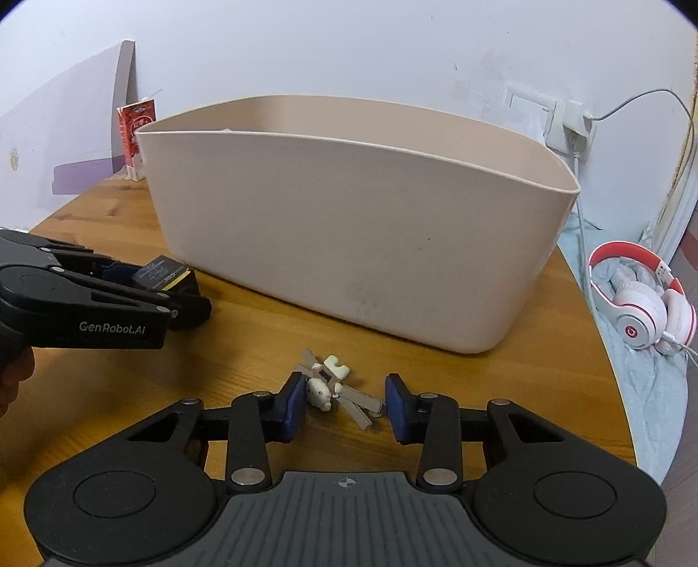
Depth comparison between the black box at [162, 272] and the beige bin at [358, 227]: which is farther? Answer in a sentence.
Of the black box at [162, 272] and the beige bin at [358, 227], the one farther from the camera is the black box.
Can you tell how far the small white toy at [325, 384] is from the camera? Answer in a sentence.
Looking through the camera, the small white toy at [325, 384] is about 14.8 centimetres away.
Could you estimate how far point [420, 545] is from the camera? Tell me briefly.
Point [420, 545] lies at roughly 3.9 centimetres from the camera.
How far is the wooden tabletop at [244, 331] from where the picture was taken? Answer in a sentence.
As far as I can tell, the wooden tabletop at [244, 331] is 20.1 centimetres from the camera.
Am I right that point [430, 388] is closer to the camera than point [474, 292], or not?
no
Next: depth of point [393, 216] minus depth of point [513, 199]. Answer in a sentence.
The additional distance from the camera to point [393, 216], beyond point [513, 199], is 2.4 centimetres.
